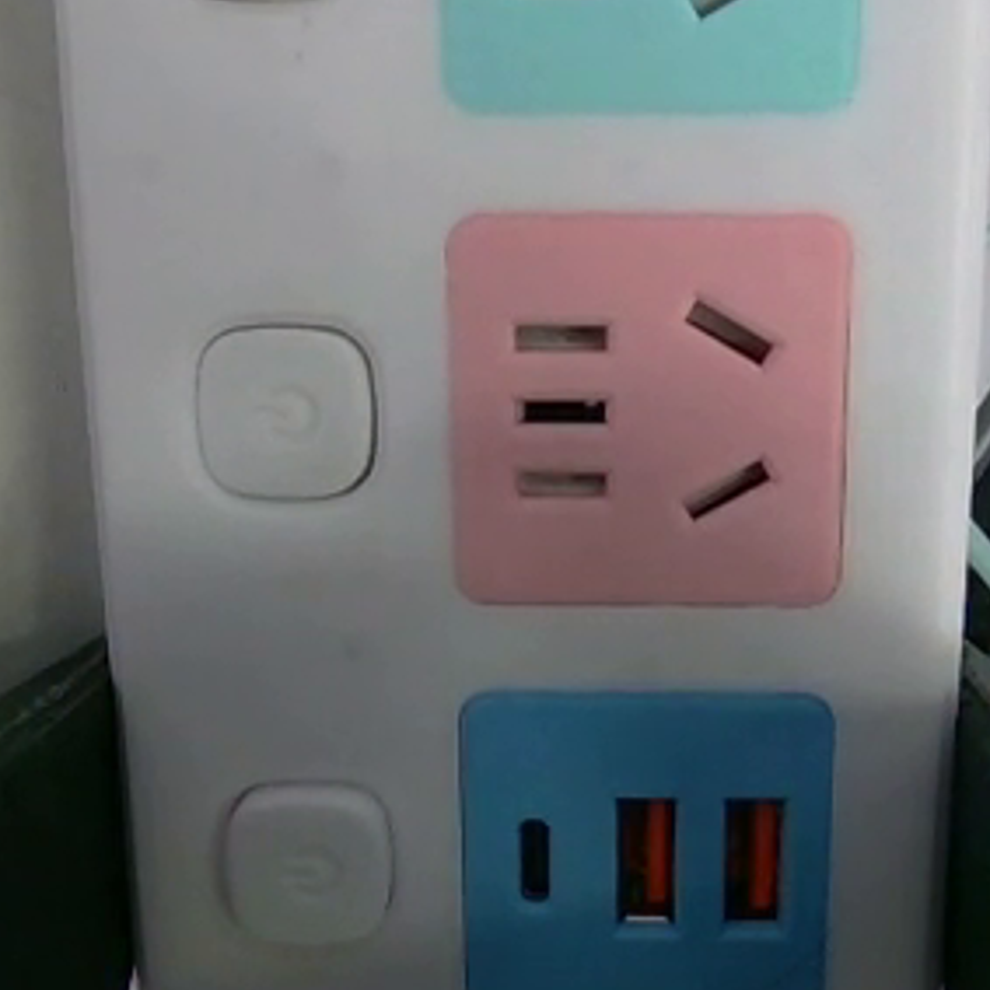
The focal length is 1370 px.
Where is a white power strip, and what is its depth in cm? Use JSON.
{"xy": [526, 15], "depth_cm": 10.7}
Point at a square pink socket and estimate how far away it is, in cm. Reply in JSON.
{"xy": [652, 365], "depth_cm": 11.3}
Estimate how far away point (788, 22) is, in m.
0.107
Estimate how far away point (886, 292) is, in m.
0.112
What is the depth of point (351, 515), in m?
0.116
